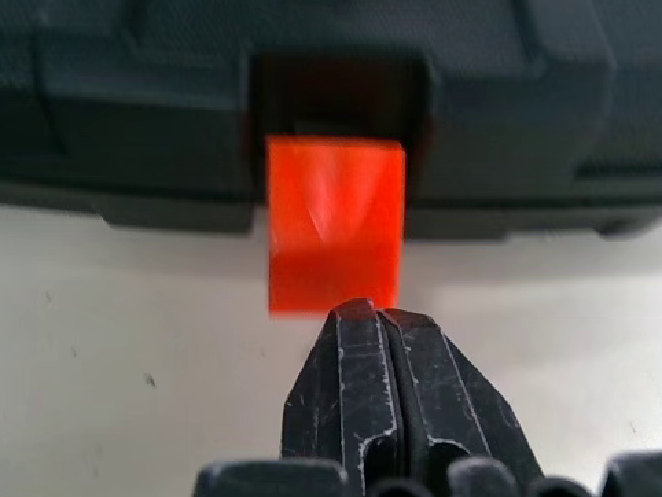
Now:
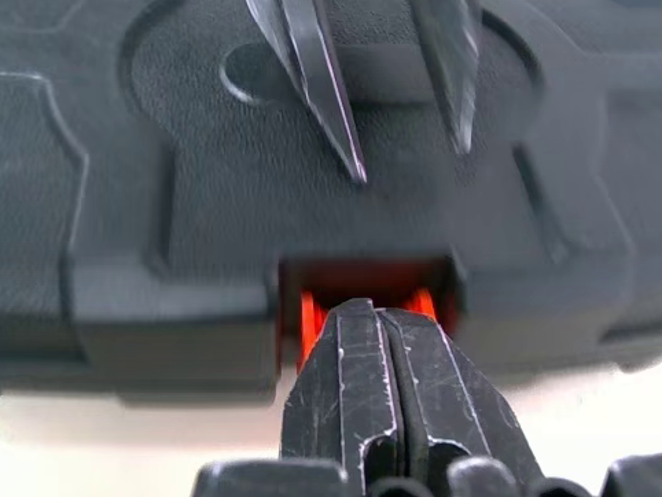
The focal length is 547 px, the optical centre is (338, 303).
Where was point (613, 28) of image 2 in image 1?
out of view
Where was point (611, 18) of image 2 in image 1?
out of view
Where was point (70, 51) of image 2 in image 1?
out of view
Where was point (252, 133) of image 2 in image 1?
out of view
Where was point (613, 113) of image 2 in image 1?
out of view
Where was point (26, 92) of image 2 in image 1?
out of view
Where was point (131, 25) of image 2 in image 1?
out of view
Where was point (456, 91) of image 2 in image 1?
out of view
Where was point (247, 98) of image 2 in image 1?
out of view
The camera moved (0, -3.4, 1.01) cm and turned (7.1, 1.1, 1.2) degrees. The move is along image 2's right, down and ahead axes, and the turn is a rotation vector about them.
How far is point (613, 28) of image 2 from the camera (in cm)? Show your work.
In image 1: out of view, so can't triangulate
Estimated depth ~ 15.1 cm
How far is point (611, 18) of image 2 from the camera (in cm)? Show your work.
In image 1: out of view, so can't triangulate
Estimated depth ~ 15.3 cm
